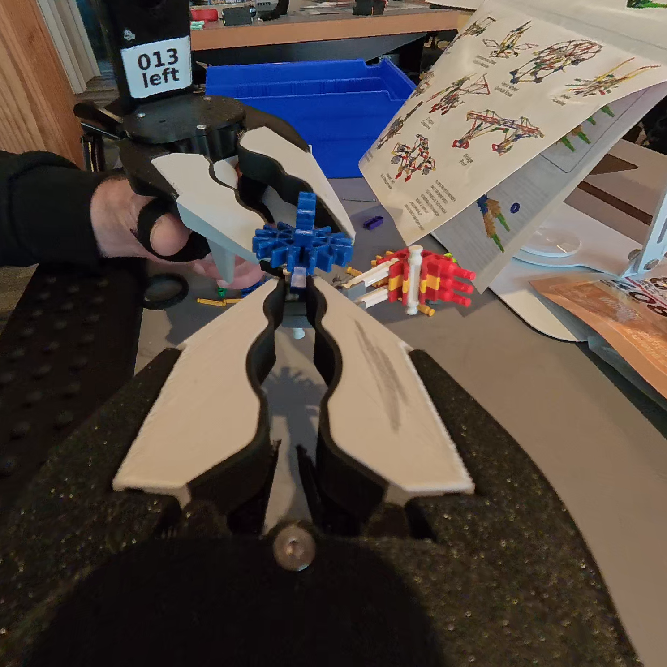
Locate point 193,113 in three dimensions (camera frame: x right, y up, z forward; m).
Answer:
(-0.084, 0.130, 0.199)

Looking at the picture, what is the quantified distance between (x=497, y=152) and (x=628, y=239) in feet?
0.833

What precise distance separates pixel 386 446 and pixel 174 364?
2.10 inches

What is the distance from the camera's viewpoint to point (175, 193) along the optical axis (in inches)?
6.23

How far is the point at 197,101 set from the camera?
8.26 inches

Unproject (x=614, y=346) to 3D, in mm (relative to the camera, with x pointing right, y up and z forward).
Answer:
(178, -7, 254)

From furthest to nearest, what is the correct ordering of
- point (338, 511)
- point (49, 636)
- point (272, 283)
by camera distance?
point (338, 511)
point (272, 283)
point (49, 636)

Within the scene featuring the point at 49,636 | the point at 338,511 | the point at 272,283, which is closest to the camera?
the point at 49,636

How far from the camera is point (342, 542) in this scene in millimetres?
54

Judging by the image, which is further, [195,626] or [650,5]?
[650,5]

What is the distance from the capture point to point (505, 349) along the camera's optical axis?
0.276m

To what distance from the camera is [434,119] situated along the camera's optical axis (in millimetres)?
253

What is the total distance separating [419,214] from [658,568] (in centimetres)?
20.4

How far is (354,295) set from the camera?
6.07 inches

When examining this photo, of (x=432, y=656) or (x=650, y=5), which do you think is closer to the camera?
(x=432, y=656)

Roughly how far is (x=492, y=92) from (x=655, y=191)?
1.177 feet

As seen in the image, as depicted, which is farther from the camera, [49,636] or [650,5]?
[650,5]

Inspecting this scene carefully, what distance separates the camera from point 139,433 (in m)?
0.069

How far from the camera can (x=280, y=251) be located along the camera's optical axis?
12.5 cm

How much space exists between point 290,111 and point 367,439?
0.434m

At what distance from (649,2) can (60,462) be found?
322 millimetres

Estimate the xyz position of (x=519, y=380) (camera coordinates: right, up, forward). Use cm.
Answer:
(12.1, -3.0, 25.7)

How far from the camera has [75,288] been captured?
10.94 inches
